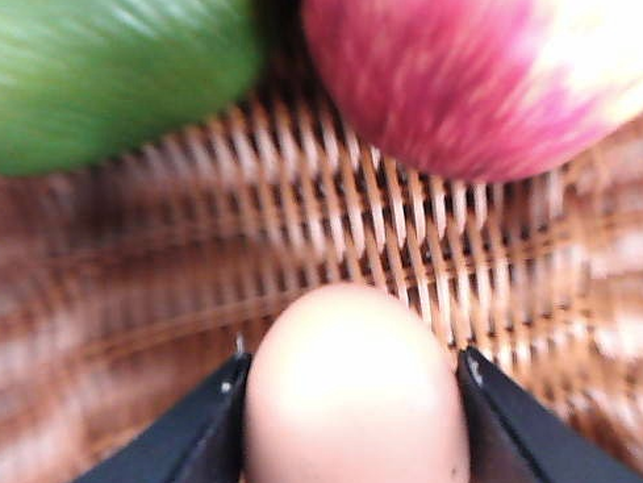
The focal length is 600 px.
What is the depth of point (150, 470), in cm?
8.1
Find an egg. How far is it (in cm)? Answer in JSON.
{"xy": [357, 442], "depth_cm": 10.0}
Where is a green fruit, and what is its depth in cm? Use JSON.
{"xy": [90, 32], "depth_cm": 9.5}
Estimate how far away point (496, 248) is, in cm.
15.4
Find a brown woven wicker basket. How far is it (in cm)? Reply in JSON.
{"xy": [90, 291], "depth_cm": 14.5}
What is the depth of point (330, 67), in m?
0.104
